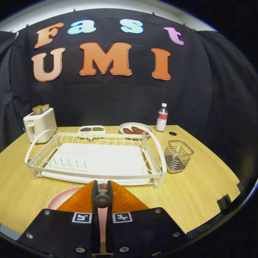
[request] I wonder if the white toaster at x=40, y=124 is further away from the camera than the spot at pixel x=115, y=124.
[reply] no
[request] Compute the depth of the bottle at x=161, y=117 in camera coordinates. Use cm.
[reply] 67.5 centimeters, roughly.
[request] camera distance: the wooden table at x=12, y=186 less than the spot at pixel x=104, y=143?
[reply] yes
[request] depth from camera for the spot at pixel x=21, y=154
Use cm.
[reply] Close to 32.9 centimeters.
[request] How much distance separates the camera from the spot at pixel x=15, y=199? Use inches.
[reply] It's 5.3 inches away.
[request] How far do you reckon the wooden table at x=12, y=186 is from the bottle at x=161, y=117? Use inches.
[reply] That's roughly 30.9 inches.
